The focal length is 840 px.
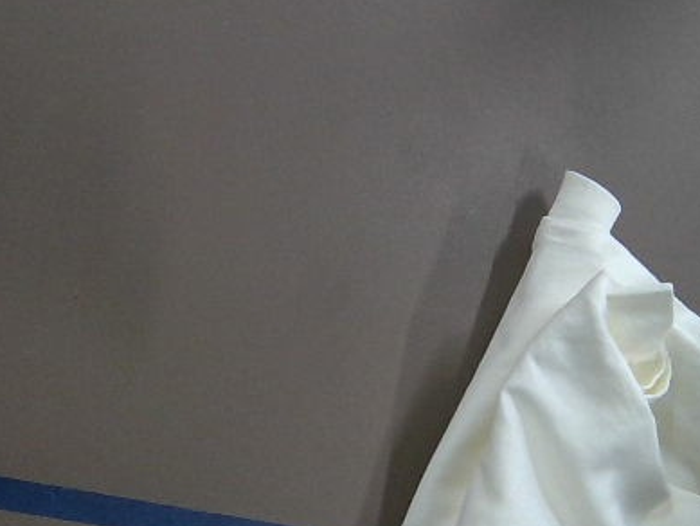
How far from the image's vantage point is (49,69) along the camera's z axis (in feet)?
0.91

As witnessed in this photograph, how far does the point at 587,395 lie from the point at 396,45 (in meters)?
0.15

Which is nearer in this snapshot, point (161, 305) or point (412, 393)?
point (161, 305)

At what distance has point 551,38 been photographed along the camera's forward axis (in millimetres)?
349

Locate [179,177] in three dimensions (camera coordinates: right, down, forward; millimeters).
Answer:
(-59, -29, 287)

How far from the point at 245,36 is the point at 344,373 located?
0.411 feet

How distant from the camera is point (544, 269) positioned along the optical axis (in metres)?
0.32

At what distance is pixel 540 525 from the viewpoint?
295 millimetres

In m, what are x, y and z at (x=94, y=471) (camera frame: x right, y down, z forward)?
(-0.082, 0.067, 0.261)

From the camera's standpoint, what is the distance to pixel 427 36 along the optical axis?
0.33 m

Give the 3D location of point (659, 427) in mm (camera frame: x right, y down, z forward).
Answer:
(119, 63, 324)

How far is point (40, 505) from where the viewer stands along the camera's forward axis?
0.25 m

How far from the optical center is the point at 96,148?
0.28 m

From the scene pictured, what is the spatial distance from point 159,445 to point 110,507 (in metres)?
0.02

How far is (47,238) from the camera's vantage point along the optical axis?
269 millimetres

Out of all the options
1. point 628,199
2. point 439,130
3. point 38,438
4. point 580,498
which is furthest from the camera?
point 628,199

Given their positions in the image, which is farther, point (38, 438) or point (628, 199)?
point (628, 199)

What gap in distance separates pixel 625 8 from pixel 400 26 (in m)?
0.10

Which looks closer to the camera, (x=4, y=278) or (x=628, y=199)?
(x=4, y=278)

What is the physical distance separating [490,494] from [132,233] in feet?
0.50

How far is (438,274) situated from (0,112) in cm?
16.2

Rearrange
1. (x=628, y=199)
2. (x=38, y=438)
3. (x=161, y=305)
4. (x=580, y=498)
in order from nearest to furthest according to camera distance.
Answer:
(x=38, y=438) → (x=161, y=305) → (x=580, y=498) → (x=628, y=199)

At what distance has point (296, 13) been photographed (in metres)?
0.31
